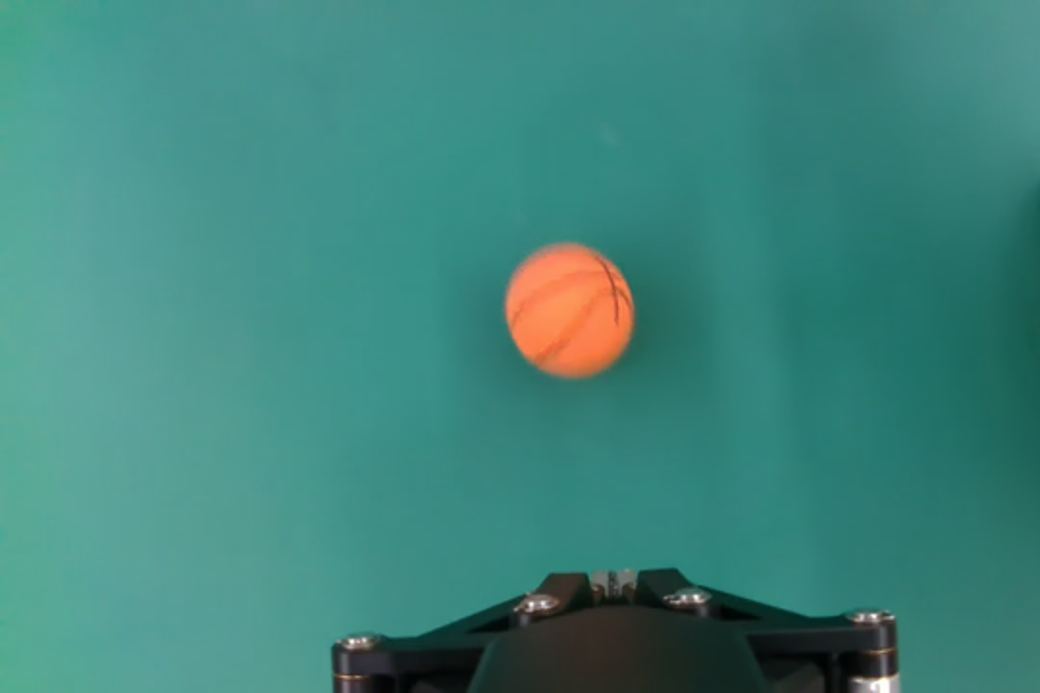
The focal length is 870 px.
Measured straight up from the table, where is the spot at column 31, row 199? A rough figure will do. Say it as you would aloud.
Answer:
Zero millimetres
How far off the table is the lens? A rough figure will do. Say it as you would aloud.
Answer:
Four hundred fifty-two millimetres
